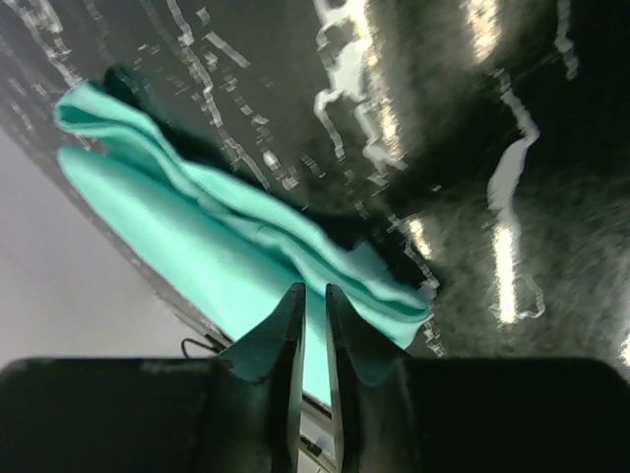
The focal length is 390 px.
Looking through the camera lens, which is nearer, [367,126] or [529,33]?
[529,33]

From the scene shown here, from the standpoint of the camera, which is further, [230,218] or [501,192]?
[230,218]

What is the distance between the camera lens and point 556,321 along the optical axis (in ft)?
0.390

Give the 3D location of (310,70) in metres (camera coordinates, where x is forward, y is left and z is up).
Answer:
(0.110, 0.002, 0.049)

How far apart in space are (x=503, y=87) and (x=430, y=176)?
34 millimetres

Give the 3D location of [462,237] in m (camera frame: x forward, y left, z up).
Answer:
(0.119, -0.044, 0.001)

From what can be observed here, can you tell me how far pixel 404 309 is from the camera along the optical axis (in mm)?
154

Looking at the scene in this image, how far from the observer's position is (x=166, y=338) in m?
0.970

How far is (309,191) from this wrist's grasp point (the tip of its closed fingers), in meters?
0.040

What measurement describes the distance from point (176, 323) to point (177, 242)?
0.831m

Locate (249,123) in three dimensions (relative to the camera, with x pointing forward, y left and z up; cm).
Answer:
(14.9, 2.7, 4.5)

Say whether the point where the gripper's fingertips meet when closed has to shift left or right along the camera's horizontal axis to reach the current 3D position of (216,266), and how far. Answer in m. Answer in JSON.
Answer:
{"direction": "left", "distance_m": 0.055}

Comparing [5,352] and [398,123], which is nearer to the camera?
[398,123]

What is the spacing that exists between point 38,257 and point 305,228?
746 millimetres

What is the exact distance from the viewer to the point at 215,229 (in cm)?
20.6

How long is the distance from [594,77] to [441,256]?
0.073 metres

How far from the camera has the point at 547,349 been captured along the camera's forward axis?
0.430ft

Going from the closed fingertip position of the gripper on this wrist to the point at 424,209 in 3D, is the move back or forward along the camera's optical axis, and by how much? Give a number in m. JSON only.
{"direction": "back", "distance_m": 0.028}

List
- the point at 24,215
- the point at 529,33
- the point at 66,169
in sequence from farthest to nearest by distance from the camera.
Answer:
the point at 24,215 > the point at 66,169 > the point at 529,33

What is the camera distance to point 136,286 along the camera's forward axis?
2.828ft

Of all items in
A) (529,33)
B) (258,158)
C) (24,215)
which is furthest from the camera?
(24,215)

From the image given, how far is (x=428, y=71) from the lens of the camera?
88 millimetres

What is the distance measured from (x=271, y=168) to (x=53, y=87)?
0.722 ft

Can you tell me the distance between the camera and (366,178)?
0.421ft

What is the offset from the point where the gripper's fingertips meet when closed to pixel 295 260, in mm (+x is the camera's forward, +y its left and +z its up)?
(32, 9, 10)

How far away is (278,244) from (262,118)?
64mm

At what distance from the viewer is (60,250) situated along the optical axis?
73.0 centimetres
